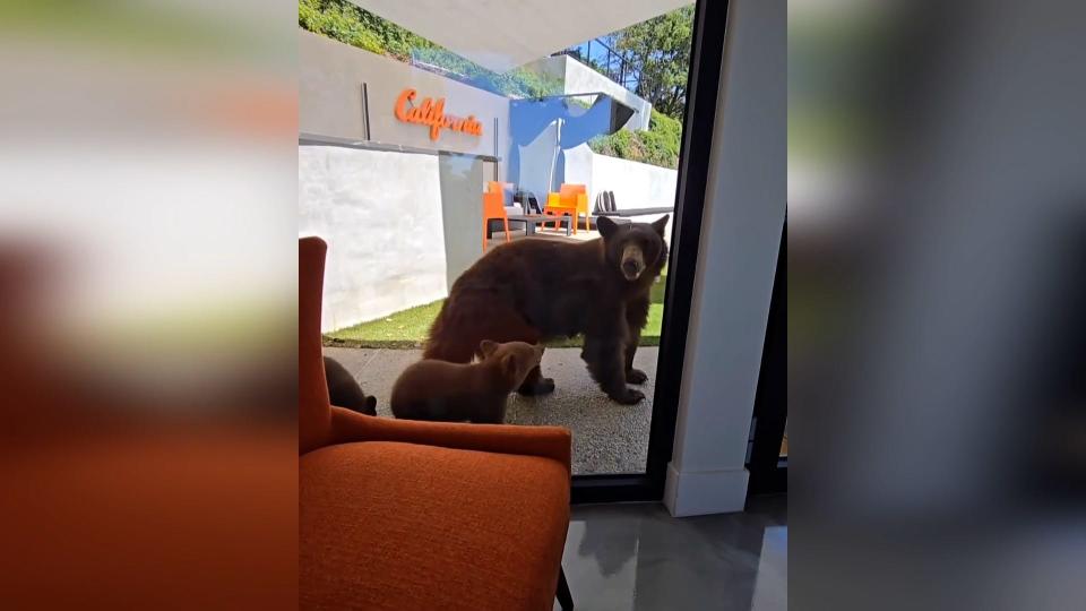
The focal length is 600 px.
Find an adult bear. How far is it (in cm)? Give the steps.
Position in the image: (559, 302)
Opposite edges: (430, 329), (658, 275)
Size in the image = sqrt((658 - 430)^2 + (329 - 275)^2) = 234 px
True size ≈ 125.0 cm
Distance = focal length * true size / size in the image = 600 * 125.0 / 234 = 320.5 cm
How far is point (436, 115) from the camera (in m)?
2.900
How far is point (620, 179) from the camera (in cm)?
313.8
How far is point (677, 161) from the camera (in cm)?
309.3
